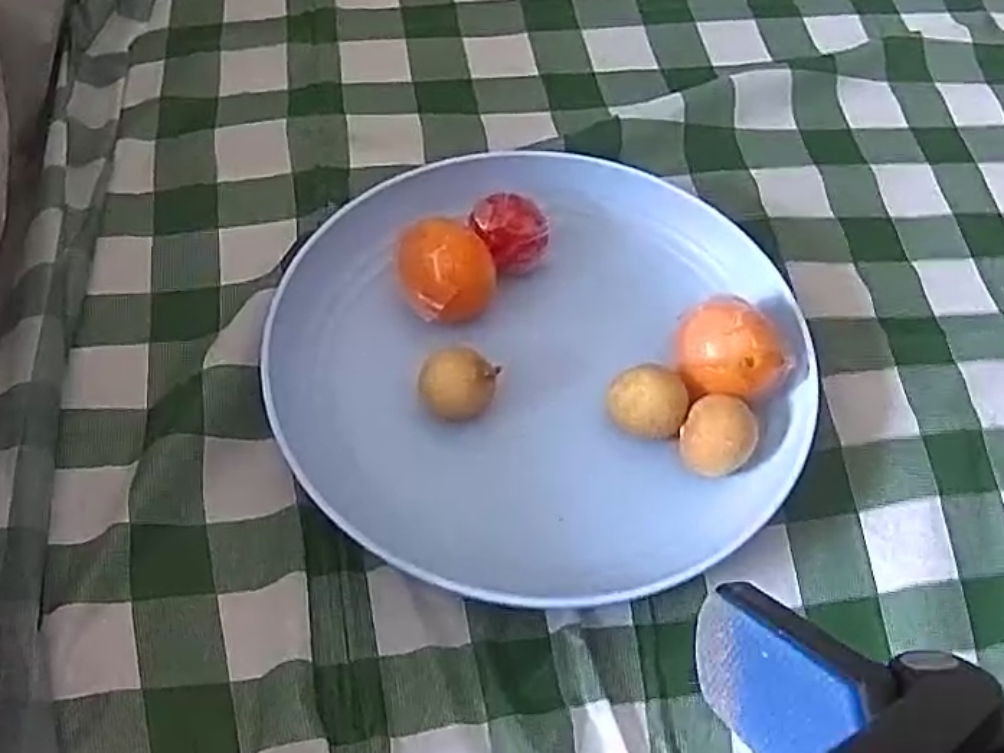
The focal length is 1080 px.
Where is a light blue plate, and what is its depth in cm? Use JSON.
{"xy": [527, 504], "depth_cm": 36.0}
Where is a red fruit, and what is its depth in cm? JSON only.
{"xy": [512, 225], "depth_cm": 40.8}
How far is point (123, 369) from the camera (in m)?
0.407
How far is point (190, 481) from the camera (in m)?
0.368
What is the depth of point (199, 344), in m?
0.414
